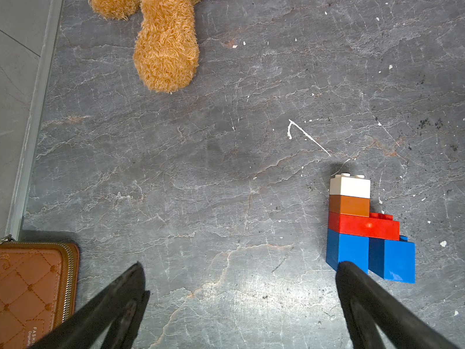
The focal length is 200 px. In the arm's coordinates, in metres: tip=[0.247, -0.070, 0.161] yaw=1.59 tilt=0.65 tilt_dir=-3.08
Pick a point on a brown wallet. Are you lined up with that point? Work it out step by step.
Brown wallet: pixel (22, 289)
Spot straight below the gripper: (247, 233)
Gap right in the image ≈ -0.249 m
Gap up in the image ≈ -0.054 m
Image right, in the arm's axes = (cos(yaw), sin(yaw)) = (cos(1.59), sin(1.59)) = (-0.019, 1.000)
Image up, in the arm's axes = (-sin(yaw), cos(yaw)) = (-1.000, -0.019)
Move = gap right × image right + gap up × image up = -0.249 × (-0.019, 1.000) + (-0.054) × (-1.000, -0.019) = (0.059, -0.248) m
Goal = tip + move = (0.247, -0.070) + (0.059, -0.248) = (0.306, -0.318) m
Distance to move = √(0.059² + (-0.248)²) = 0.255 m
Lined up (within 0.02 m)? 0.255 ≥ 0.02, so no
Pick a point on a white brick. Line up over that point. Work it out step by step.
White brick: pixel (350, 187)
Spot straight below the gripper: (247, 233)
Gap right in the image ≈ 0.115 m
Gap up in the image ≈ 0.050 m
Image right, in the arm's axes = (cos(yaw), sin(yaw)) = (cos(1.59), sin(1.59)) = (-0.019, 1.000)
Image up, in the arm's axes = (-sin(yaw), cos(yaw)) = (-1.000, -0.019)
Move = gap right × image right + gap up × image up = 0.115 × (-0.019, 1.000) + 0.050 × (-1.000, -0.019) = (-0.052, 0.114) m
Goal = tip + move = (0.247, -0.070) + (-0.052, 0.114) = (0.195, 0.044) m
Distance to move = √((-0.052)² + 0.114²) = 0.125 m
Already lined up (within 0.02 m)? 0.125 ≥ 0.02, so no
